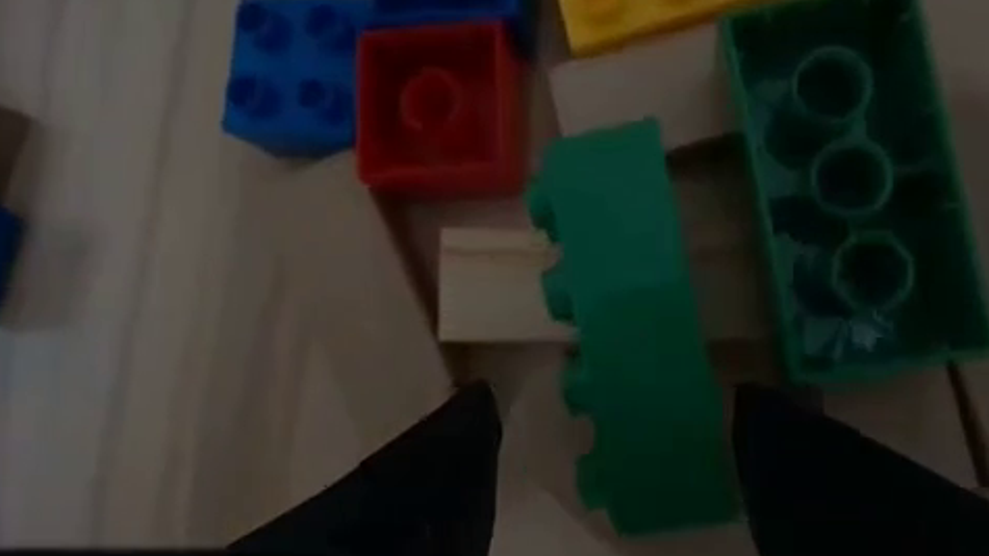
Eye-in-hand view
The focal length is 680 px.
What's the lateral misalignment of the larger green brick at (881, 309) relative to the jaws (mm)? A rough figure will do. -> right by 40 millimeters
in gripper frame, up/down to the larger green brick at (881, 309) (mm)? A rough figure will do. -> up by 18 millimeters
Find the distance between the larger green brick at (881, 309) and the camera. Report lengths in mm. A rough figure will do. -> around 107 millimeters
